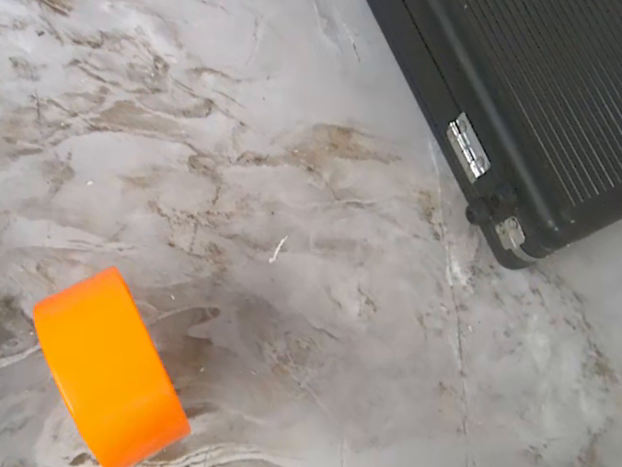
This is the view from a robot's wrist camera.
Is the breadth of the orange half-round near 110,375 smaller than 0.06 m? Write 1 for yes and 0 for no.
1
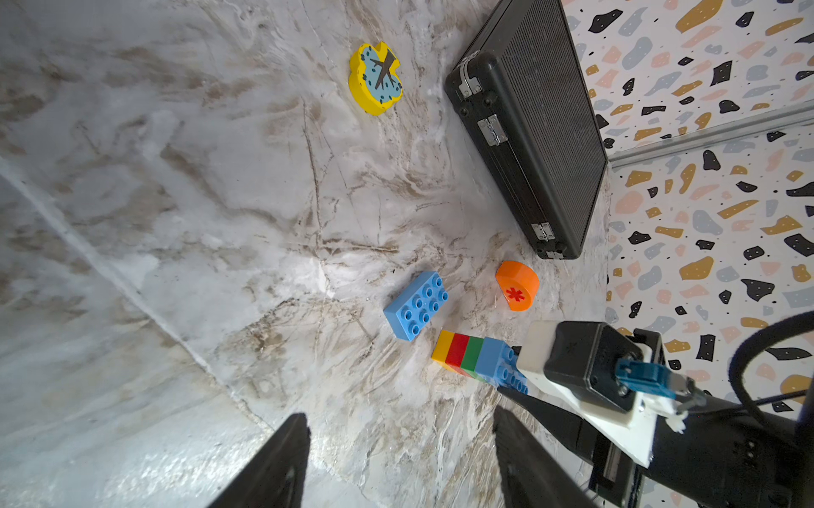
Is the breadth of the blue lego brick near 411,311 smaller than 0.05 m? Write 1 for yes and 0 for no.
1
